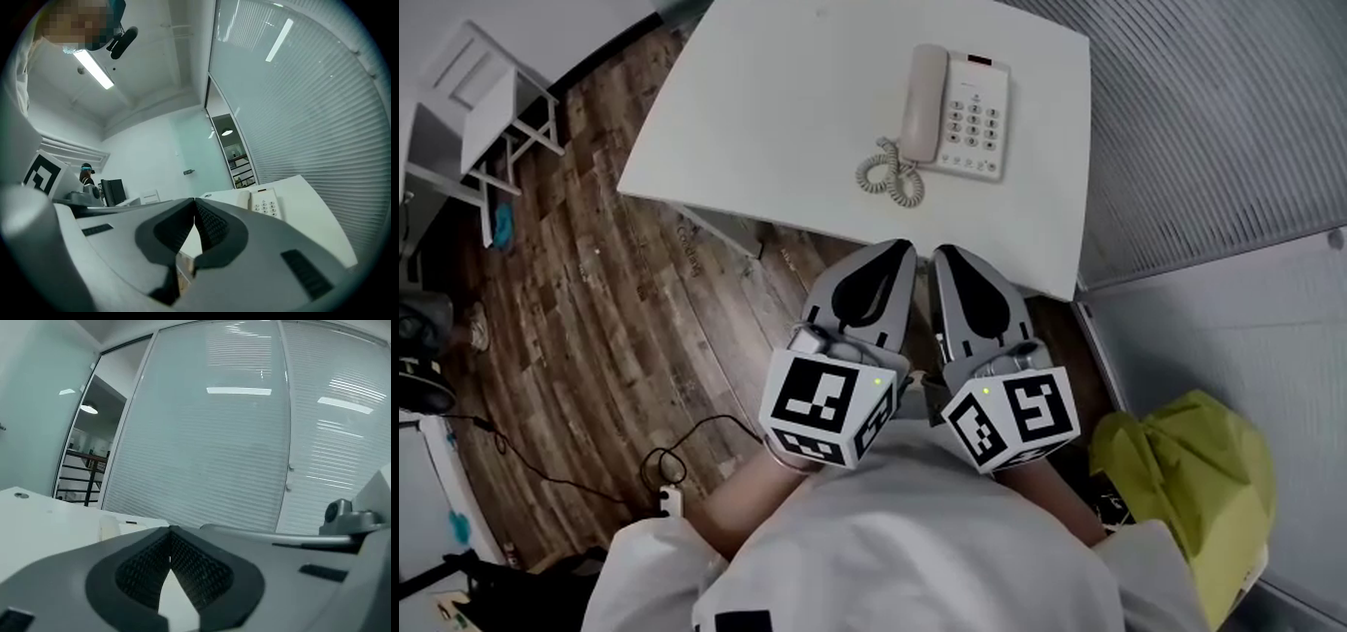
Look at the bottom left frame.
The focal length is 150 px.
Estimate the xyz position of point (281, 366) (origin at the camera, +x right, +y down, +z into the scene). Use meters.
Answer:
(0.532, -0.598, 0.663)

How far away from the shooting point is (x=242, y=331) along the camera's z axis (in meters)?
0.725

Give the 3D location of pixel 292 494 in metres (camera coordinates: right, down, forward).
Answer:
(0.440, 0.095, 0.635)

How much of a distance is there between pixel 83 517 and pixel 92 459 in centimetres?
182.8

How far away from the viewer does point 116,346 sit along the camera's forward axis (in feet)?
3.543

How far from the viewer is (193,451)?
0.774 meters

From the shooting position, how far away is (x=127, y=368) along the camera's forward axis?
70.93 inches

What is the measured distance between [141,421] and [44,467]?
1174 millimetres

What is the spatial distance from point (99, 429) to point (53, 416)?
8.075 ft

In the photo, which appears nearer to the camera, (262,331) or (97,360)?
(262,331)

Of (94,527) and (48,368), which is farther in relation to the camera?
(48,368)

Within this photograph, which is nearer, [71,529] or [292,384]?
[71,529]

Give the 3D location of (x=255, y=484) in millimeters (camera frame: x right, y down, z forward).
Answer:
(279, 42, 684)

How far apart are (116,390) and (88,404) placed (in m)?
1.648

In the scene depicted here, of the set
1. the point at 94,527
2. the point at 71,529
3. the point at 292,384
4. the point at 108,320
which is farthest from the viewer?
the point at 108,320

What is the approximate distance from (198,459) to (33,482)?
5.145 feet

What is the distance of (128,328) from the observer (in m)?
1.021

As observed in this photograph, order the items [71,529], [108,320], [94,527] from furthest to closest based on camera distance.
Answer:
[108,320] > [94,527] > [71,529]

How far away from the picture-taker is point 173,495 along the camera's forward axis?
0.785 metres

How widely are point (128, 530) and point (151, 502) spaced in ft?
1.394

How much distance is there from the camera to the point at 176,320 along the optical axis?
84.7 cm

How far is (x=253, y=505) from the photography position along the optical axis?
2.229 feet

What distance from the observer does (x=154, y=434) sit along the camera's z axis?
847 mm
